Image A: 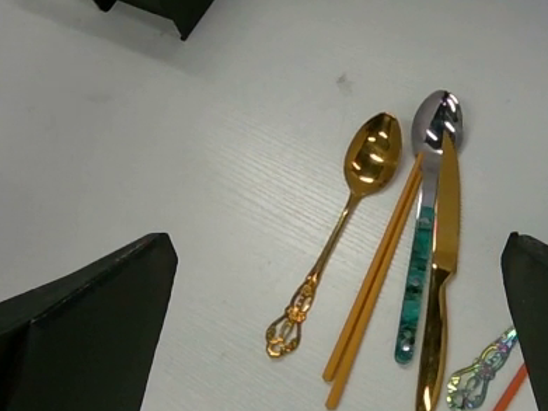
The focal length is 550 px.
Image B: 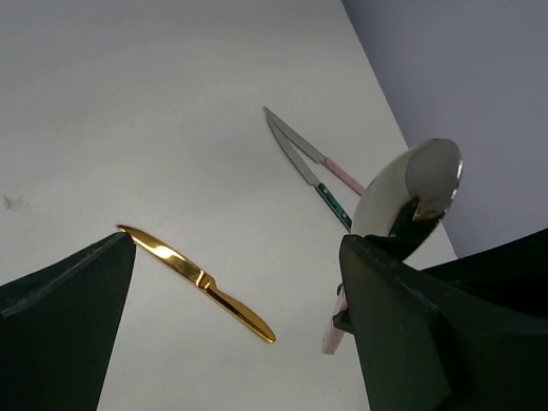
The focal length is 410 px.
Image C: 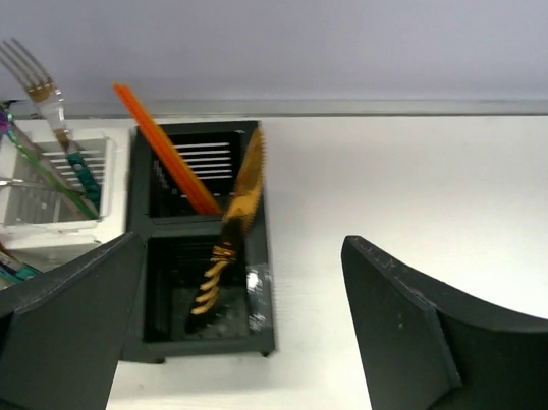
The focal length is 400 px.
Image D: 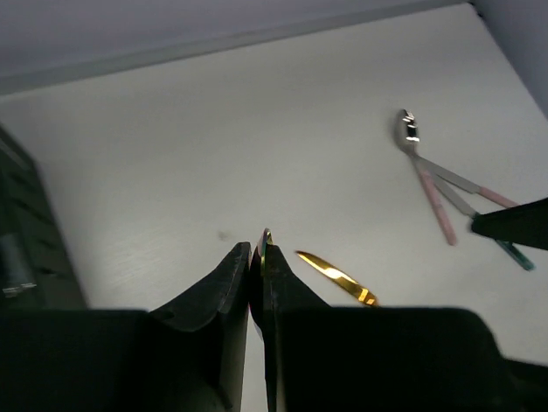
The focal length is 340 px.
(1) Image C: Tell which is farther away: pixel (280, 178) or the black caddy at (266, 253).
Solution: pixel (280, 178)
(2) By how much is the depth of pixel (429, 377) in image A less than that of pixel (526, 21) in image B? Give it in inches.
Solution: 9.4 inches
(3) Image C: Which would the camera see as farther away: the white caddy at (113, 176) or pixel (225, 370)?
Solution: pixel (225, 370)
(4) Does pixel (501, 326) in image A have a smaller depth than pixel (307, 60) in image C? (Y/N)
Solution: Y
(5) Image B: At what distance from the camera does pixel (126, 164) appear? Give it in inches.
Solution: 16.3 inches
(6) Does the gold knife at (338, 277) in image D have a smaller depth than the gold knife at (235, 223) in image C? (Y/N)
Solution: N
